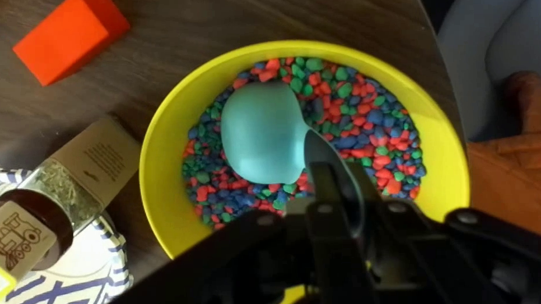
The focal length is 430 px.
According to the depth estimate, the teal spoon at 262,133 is 22 cm from the camera.
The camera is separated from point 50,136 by 33 cm.
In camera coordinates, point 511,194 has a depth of 70 cm.
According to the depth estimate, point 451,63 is 80 cm from the camera.
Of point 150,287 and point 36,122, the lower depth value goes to point 150,287.
